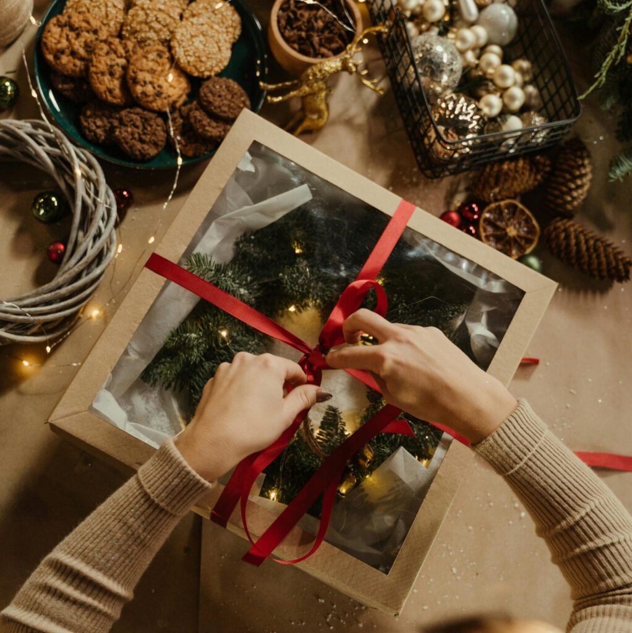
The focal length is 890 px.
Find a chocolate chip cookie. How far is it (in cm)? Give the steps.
Location: (111, 71)
Endpoints: (110, 37), (112, 103)
Span in pixels = sqrt((112 - 110)^2 + (103 - 37)^2) = 66 px
True span ≈ 6.8 cm
Distance from the camera = focal length * true span / span in pixels = 890 * 6.8 / 66 = 91.7 cm
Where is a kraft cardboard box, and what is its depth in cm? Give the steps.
Location: (346, 229)
Endpoints: (198, 183), (433, 536)
Span in pixels = sqrt((433 - 198)^2 + (536 - 183)^2) = 424 px
True span ≈ 39.2 cm
Distance from the camera = focal length * true span / span in pixels = 890 * 39.2 / 424 = 82.3 cm
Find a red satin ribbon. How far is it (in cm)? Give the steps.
Location: (315, 374)
Endpoints: (279, 562), (403, 200)
Span in pixels = sqrt((403 - 279)^2 + (562 - 200)^2) = 383 px
True span ≈ 34.2 cm
Distance from the camera = focal length * true span / span in pixels = 890 * 34.2 / 383 = 79.5 cm
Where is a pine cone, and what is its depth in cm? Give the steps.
Location: (510, 178)
Endpoints: (471, 191), (550, 164)
Span in pixels = sqrt((550 - 471)^2 + (191 - 164)^2) = 83 px
True span ≈ 9.3 cm
Distance from the camera = focal length * true span / span in pixels = 890 * 9.3 / 83 = 99.7 cm
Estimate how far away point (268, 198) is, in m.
0.837
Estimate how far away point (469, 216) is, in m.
0.992
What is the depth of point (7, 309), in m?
0.855
